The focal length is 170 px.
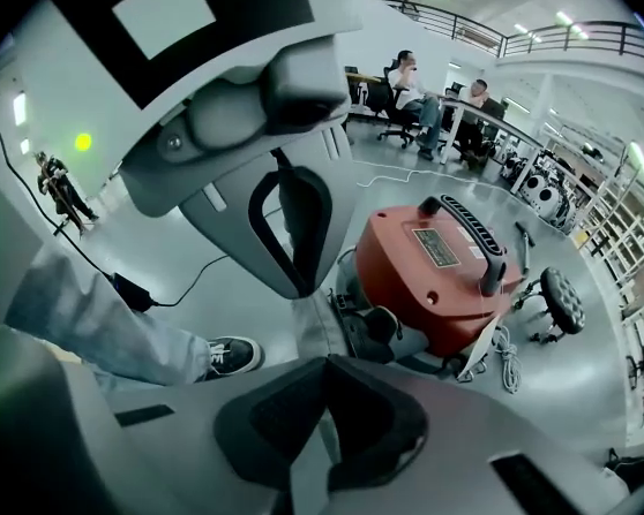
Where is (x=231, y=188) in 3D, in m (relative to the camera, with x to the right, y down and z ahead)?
(-0.053, -0.041, 0.094)

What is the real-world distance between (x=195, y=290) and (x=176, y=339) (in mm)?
310

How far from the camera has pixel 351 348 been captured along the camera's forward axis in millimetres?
158

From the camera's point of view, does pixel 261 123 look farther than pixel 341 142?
No

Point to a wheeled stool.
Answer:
(560, 298)

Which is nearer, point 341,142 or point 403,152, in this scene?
point 341,142

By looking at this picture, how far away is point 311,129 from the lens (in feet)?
0.312

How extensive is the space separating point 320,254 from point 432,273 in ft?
0.408

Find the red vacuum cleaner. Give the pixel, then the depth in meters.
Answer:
[442,269], 0.170 meters

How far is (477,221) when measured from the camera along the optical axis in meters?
0.163

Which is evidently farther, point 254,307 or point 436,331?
point 254,307

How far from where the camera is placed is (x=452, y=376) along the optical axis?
0.182m

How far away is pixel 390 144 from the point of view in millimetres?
1696

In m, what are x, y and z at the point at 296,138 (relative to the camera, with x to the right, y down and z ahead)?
(-0.016, -0.073, 0.096)

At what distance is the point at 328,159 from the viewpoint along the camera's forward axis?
0.110m

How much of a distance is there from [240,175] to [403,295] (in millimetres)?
171

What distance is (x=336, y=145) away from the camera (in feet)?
0.358

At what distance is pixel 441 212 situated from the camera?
0.238 meters

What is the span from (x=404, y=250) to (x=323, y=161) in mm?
130
